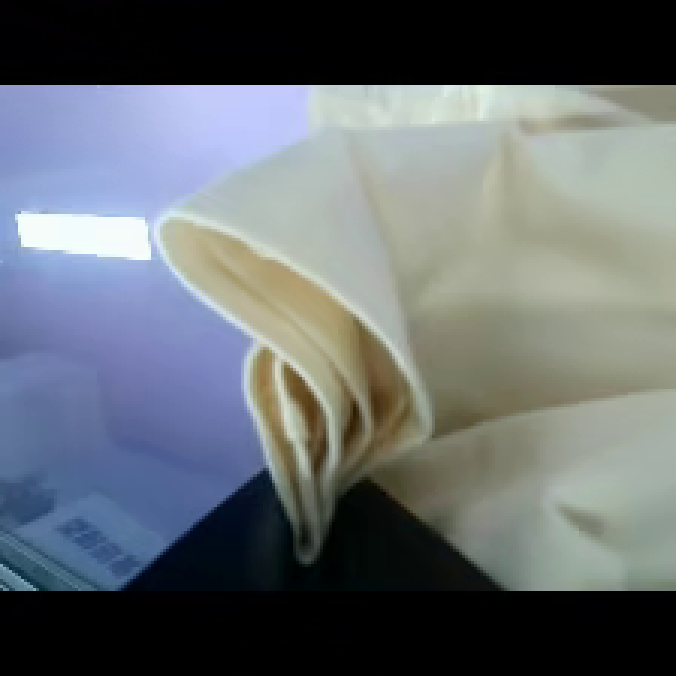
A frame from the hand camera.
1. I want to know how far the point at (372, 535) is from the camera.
Approximately 11.7 cm.
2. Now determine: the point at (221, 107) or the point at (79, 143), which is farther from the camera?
The point at (79, 143).
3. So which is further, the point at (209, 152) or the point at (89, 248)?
The point at (89, 248).
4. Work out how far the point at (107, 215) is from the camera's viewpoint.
Approximately 39.9 cm.
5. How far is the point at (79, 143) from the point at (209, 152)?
Approximately 11.1 cm.
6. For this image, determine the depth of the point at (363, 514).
Approximately 12.6 cm.
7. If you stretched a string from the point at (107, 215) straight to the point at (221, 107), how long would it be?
Approximately 11.9 cm.
